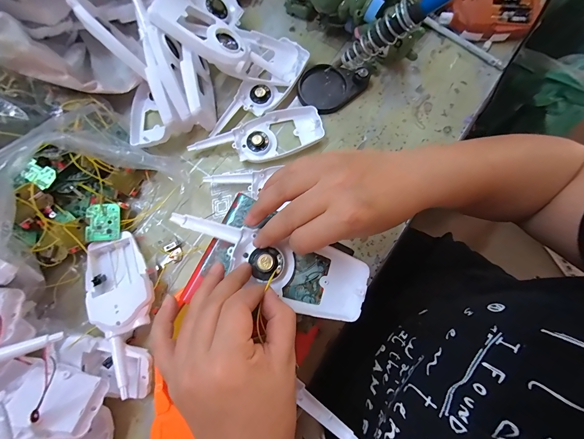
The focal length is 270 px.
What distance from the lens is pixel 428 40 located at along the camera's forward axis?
1.271 ft

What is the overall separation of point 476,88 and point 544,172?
0.194 meters

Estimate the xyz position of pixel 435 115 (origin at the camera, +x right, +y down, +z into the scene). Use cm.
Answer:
(19.0, -13.8, 36.3)

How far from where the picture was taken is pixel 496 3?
36.4 cm

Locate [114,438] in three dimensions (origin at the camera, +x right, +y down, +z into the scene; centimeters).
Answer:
(-18.6, 22.9, 28.7)

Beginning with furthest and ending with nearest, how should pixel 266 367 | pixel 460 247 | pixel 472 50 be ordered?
pixel 460 247
pixel 472 50
pixel 266 367

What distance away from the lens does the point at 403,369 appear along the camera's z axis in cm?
27.9

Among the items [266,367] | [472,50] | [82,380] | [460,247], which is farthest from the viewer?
[460,247]

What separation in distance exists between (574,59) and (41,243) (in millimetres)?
972

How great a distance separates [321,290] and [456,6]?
409 millimetres

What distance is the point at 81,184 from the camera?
12.76 inches

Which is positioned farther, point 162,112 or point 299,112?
point 299,112

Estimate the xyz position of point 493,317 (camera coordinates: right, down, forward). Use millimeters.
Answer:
(154, 75, 210)

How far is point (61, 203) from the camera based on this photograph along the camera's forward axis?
326 millimetres

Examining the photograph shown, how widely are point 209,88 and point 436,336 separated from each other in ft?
1.245

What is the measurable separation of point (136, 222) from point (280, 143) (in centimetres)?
20.6

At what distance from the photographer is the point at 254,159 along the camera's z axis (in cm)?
34.9

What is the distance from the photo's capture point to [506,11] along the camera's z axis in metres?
0.361

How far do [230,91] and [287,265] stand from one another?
0.263 m

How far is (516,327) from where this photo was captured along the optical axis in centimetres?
19.2

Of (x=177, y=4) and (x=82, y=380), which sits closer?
(x=82, y=380)

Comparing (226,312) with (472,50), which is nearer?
(226,312)

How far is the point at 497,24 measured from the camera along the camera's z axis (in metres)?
0.357
